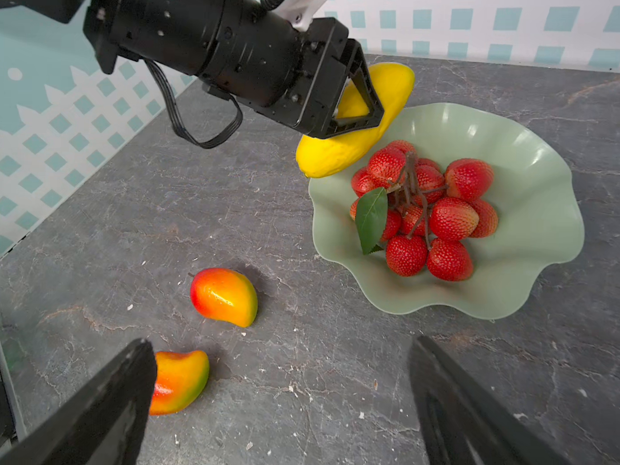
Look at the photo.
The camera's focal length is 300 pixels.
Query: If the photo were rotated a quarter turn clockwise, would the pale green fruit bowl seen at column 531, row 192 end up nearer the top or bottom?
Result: Bottom.
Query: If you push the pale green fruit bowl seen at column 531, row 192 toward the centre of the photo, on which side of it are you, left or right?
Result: Right.
